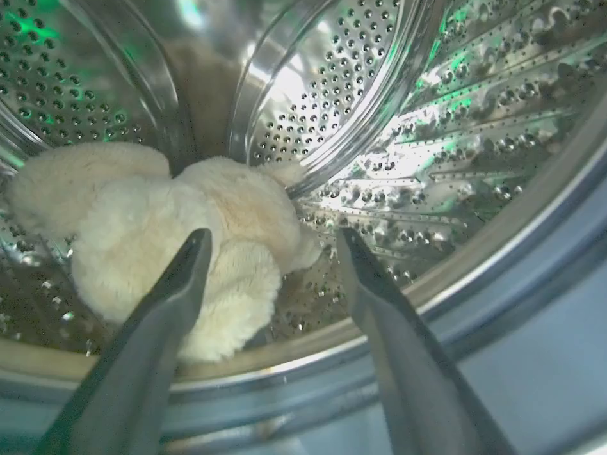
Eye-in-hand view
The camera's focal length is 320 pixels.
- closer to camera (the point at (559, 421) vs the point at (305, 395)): the point at (559, 421)
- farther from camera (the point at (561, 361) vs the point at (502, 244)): the point at (502, 244)
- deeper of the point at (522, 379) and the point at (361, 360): the point at (361, 360)
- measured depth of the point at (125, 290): 180 millimeters
